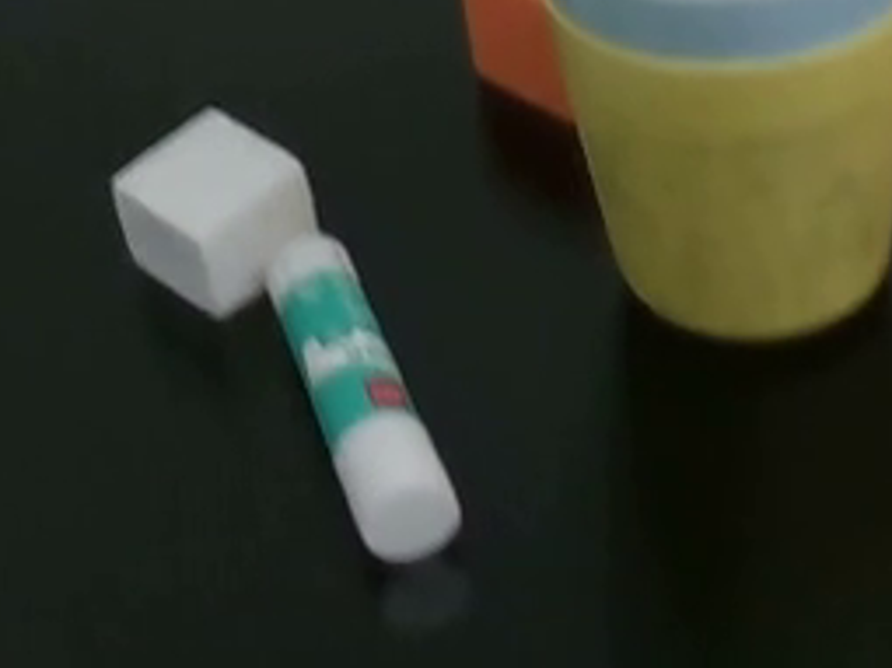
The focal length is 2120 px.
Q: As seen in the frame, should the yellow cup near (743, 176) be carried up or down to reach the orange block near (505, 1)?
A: Up.
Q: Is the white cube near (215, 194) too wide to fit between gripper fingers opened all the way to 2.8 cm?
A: Yes.
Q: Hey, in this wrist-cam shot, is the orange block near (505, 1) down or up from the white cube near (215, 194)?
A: Up.
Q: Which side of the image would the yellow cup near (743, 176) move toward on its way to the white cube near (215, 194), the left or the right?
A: Left.
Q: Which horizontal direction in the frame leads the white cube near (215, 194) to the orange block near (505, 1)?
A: Right.
